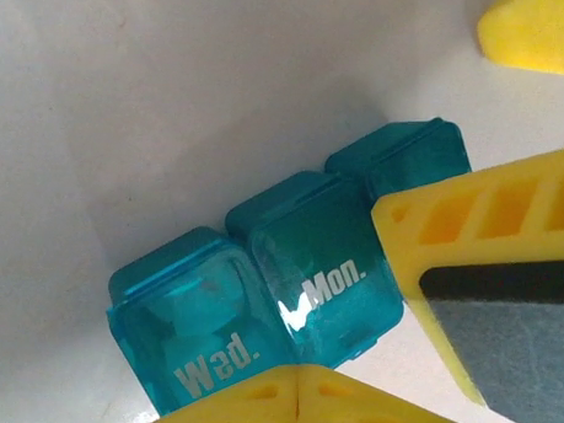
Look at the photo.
Checking: how far is the containers at 290,285 from my camera right now?
1: 3.9 in
2: 2.3 in
Answer: 1
Checking: how far is the point at 494,65 from my camera right now?
1: 10.2 in
2: 5.6 in
Answer: 2
Checking: how far is the point at 213,314 from my camera right now?
1: 13.8 in
2: 7.1 in
3: 1.9 in
4: 3.7 in
Answer: 4
Checking: how far is the point at 454,161 from my camera right now?
1: 3.0 in
2: 4.4 in
3: 6.5 in
4: 2.0 in
Answer: 2
Checking: how far is the point at 200,322 from my camera right now?
1: 0.4 in
2: 0.8 in
3: 1.7 in
4: 3.7 in
Answer: 4
Checking: how far is the point at 4,280 from my camera right now?
1: 3.8 in
2: 6.1 in
Answer: 1
i need the depth for the point at 27,119
1: 3.7 in
2: 2.4 in
Answer: 1
Is distance camera to the point at 385,415 smaller than 4 in?
1: No
2: Yes
Answer: 2
